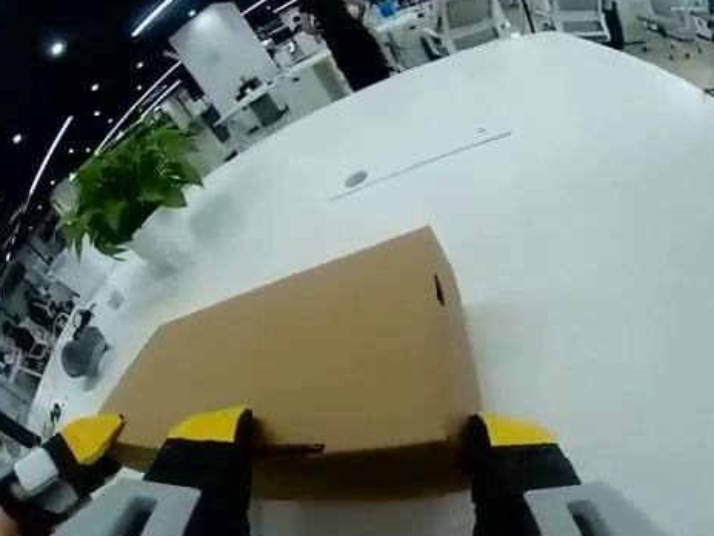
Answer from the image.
Operator: how far is it pixel 602,100 to the table at 617,217
In inches, please. Use a full sentence.
Robot: The 3D distance between pixel 602,100 and the table at 617,217 comes to 11.3 inches.
Operator: Next, the distance between the plant at 125,185 and pixel 146,157. In inches, please. Use a full sentence.
Robot: The Euclidean distance from the plant at 125,185 to pixel 146,157 measures 2.8 inches.
Operator: The plant at 125,185 is how far from the camera? In inches, please. Use a full sentence.
Robot: The depth of the plant at 125,185 is 20.0 inches.
Operator: How far does the table at 617,217 lie from the point of view of this shot? In inches, please. Use a full sentence.
Robot: Along the camera's viewing axis, the table at 617,217 is 9.2 inches out.
Operator: Quick one: pixel 602,100 or pixel 119,241, which is farther out from the camera? Use a full sentence.
Robot: In terms of distance to the camera, between pixel 119,241 and pixel 602,100 the larger belongs to pixel 119,241.
Operator: quick q: pixel 148,25 under 70 inches from the cam? Reply YES or NO.
Robot: NO
